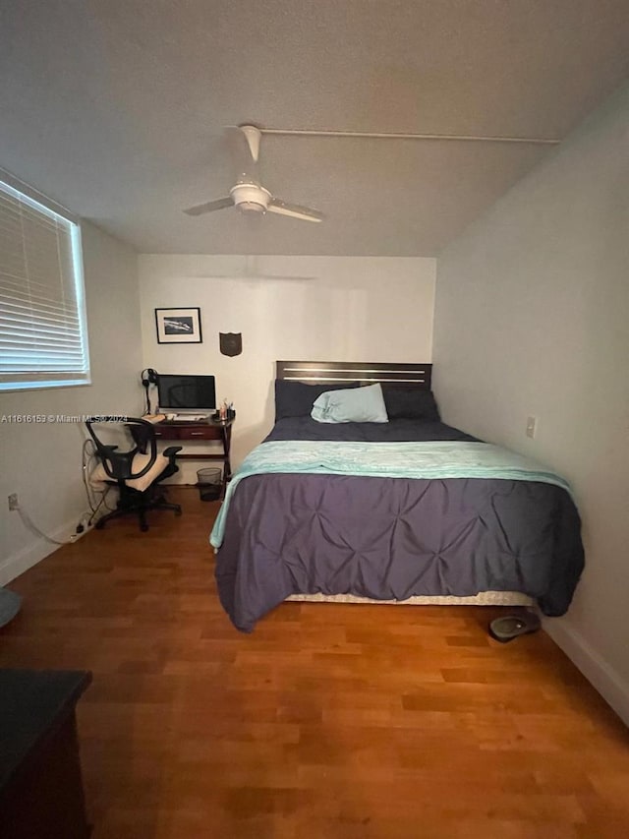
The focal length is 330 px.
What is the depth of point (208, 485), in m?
3.164
